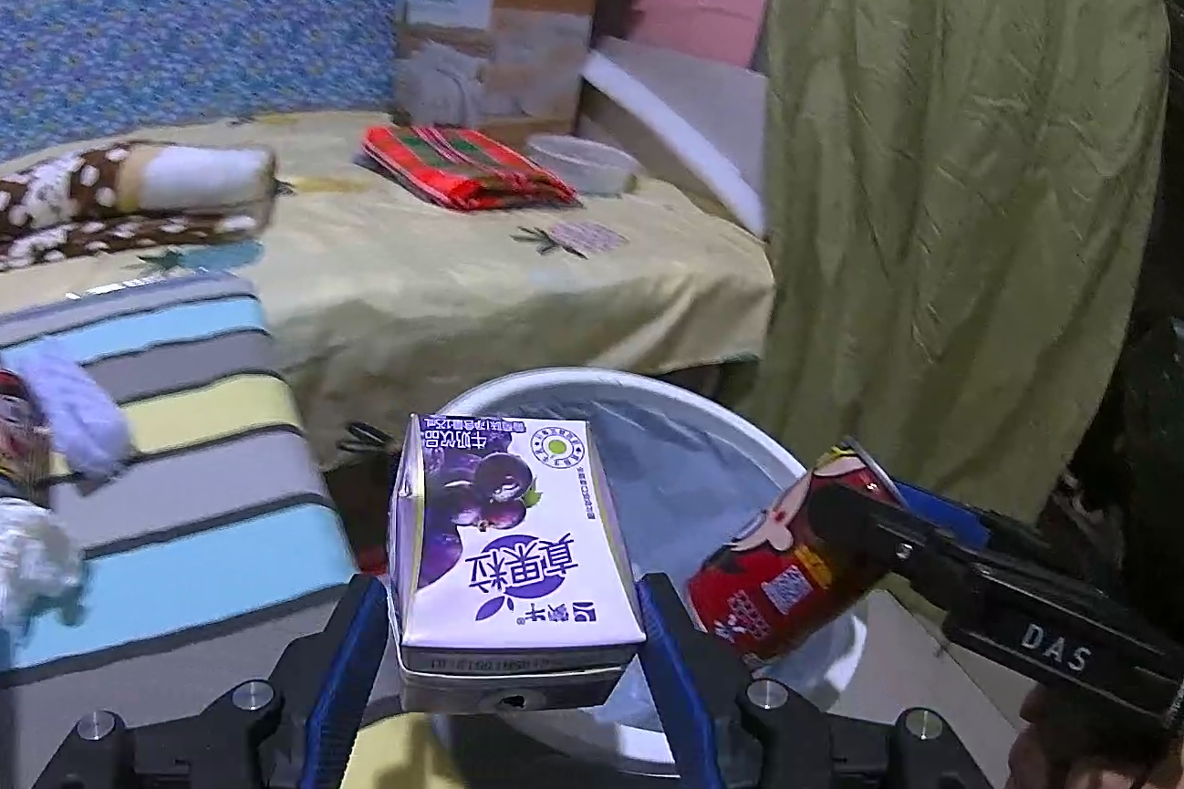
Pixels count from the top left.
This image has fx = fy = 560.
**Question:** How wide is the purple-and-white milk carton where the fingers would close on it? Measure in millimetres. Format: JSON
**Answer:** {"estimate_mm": 51}

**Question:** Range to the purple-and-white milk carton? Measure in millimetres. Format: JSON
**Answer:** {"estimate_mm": 109}

